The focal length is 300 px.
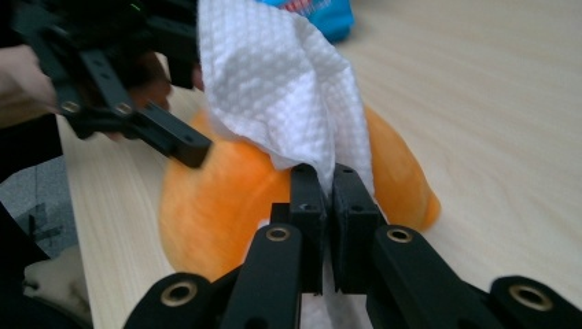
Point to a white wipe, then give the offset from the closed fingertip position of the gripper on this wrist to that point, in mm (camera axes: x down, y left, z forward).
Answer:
[275,82], offset (-34, 14, -14)

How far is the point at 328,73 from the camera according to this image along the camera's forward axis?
0.404 ft

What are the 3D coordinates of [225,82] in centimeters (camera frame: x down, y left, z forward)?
(-2.7, 2.1, 9.7)

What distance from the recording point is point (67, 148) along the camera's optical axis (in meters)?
0.314

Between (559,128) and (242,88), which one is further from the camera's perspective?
(559,128)

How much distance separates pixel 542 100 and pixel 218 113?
258 millimetres

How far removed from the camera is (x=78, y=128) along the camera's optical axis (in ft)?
0.466

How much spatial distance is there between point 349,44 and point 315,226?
1.044 ft

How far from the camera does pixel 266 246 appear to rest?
0.209ft

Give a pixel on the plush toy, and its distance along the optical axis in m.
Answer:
(213, 206), 0.104 m

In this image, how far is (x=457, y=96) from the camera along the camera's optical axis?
25.3 cm

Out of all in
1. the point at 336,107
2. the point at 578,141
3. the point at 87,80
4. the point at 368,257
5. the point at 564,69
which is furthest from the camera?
the point at 564,69

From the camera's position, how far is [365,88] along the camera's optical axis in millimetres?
284

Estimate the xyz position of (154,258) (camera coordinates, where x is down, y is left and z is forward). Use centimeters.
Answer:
(6.5, 9.4, 20.4)

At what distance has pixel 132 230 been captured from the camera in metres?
0.223

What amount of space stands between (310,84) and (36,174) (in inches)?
69.30

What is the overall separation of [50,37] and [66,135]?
0.217m

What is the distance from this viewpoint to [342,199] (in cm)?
7.8

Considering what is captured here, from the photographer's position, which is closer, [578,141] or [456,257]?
[456,257]
